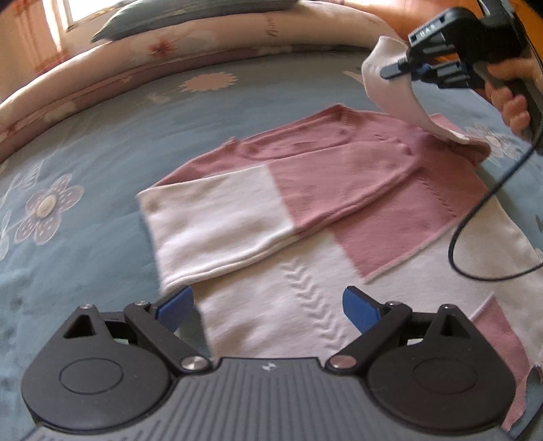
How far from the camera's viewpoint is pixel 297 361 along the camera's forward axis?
6.4 centimetres

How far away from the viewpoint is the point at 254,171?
1.063ft

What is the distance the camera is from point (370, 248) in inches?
9.72

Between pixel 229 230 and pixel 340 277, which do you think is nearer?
pixel 340 277

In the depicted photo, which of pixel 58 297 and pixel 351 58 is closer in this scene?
pixel 58 297

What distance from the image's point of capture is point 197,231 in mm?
259

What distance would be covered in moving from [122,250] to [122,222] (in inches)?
1.75

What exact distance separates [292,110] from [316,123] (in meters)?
0.068

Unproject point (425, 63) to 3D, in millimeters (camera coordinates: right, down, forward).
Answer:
(187, -193, 208)

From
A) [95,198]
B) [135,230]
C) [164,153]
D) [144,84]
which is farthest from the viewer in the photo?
[144,84]

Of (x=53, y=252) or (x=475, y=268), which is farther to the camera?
(x=53, y=252)

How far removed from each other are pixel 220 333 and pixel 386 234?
7.79 inches

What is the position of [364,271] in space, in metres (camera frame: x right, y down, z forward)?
(0.094, 0.044, 0.231)

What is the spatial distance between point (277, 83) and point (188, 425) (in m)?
0.616

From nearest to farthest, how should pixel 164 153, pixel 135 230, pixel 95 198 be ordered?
pixel 135 230
pixel 95 198
pixel 164 153

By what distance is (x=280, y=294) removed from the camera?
0.728ft

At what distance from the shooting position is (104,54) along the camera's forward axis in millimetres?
491

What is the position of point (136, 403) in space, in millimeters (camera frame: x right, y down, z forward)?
(-31, 41, 42)

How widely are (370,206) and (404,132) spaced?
20.5 centimetres

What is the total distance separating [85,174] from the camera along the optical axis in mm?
356

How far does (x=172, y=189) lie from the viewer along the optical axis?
0.296 meters

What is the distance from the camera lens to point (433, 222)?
0.851ft
